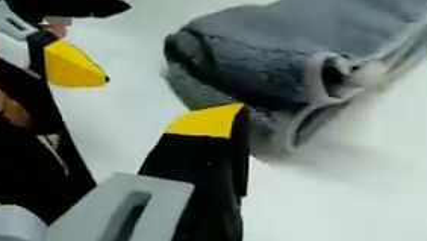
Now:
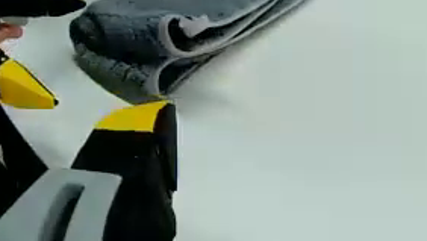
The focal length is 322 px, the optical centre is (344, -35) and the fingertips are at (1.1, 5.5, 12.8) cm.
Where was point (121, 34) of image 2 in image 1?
[244, 66]
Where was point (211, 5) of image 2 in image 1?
[355, 36]
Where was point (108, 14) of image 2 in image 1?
[220, 37]
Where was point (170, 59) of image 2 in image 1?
[312, 107]
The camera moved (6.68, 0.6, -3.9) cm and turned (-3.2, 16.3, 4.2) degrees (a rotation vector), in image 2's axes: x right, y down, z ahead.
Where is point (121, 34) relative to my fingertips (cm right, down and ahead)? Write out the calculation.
Same point in image 1: (244, 66)
Lens distortion: too large to triangulate
Depth ≈ 20.3 cm
Right of the camera ≈ -17.4 cm
Down from the camera ≈ 5.4 cm
From the fingertips = (right, down, depth) − fingertips = (-17.4, 5.4, 20.3) − (1.1, 5.5, 12.8) = (-18.5, -0.1, 7.5) cm
Would the fingertips close on that exact spot? no
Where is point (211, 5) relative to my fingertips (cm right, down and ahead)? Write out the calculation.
Same point in image 1: (355, 36)
Lens distortion: too large to triangulate
Depth ≈ 30.5 cm
Right of the camera ≈ -13.5 cm
Down from the camera ≈ 4.1 cm
From the fingertips = (right, down, depth) − fingertips = (-13.5, 4.1, 30.5) − (1.1, 5.5, 12.8) = (-14.6, -1.4, 17.7) cm
Would the fingertips close on that exact spot? no
